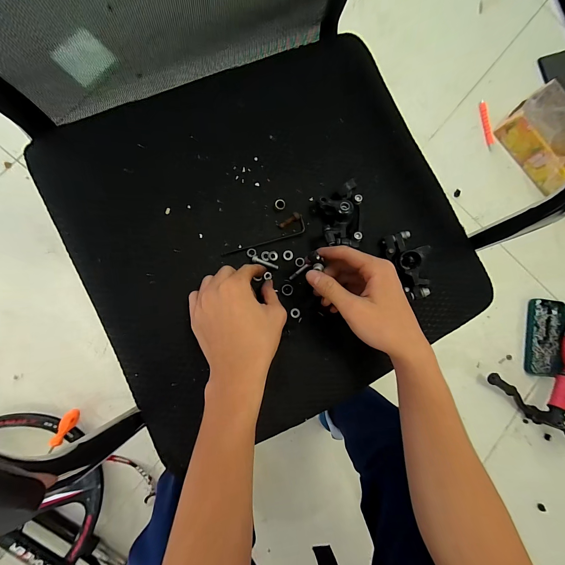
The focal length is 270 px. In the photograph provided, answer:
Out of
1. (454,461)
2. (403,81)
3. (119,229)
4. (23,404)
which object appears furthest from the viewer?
(403,81)

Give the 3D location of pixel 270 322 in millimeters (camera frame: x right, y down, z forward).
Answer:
(-11, 39, 262)

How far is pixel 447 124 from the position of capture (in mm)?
907

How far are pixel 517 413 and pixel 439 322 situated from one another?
82.8 cm

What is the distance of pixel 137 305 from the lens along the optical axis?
31.0 cm

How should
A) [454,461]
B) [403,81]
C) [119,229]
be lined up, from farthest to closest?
1. [403,81]
2. [119,229]
3. [454,461]

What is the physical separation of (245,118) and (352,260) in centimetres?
23.2

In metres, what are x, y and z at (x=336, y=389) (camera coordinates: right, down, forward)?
(0.066, 0.131, 0.330)

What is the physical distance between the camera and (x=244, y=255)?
1.085ft

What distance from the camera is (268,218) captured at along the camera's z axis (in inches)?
13.40

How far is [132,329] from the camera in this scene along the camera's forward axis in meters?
0.310

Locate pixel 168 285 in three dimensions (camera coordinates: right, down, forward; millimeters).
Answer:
(-132, 3, 314)

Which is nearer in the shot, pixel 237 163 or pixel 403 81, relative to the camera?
pixel 237 163

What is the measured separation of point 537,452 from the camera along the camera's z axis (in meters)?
0.871

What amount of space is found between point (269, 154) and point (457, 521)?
41.8cm

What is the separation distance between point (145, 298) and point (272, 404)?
0.193 meters

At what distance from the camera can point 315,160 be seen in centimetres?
35.2

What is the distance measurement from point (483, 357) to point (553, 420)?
0.772 ft

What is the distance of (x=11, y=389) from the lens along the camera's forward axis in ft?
2.253

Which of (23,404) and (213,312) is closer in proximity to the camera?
(213,312)

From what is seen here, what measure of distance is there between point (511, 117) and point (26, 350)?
1.587 m

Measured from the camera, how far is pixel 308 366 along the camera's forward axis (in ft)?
1.072

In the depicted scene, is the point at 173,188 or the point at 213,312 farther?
the point at 173,188
